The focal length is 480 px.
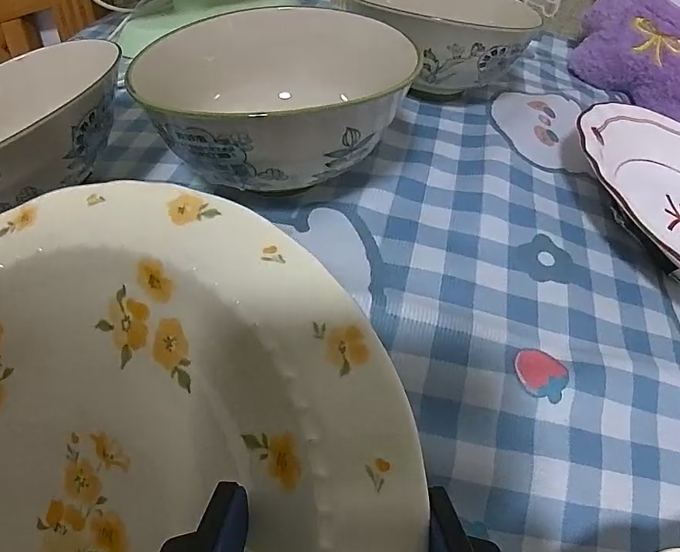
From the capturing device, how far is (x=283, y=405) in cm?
11.5

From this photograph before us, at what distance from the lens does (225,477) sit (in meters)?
0.120

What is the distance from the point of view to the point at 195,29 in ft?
0.721

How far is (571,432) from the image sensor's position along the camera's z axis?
6.13 inches

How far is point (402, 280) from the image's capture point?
0.198 meters

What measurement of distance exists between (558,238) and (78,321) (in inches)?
8.37

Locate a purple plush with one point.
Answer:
(667, 15)

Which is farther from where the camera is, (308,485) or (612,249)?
(612,249)

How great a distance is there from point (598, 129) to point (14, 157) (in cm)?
29.5

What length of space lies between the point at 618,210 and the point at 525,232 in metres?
0.067

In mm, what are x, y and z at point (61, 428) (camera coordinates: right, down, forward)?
(-91, 45, 131)

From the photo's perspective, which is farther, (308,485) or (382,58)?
(382,58)

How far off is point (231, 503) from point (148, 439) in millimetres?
46

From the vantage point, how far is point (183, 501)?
0.120 m

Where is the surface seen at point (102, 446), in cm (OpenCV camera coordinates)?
(-7.5, 5.0, 12.9)

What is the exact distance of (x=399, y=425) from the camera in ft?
0.357

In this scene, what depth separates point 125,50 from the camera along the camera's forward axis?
36.1cm

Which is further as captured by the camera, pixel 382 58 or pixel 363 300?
pixel 382 58
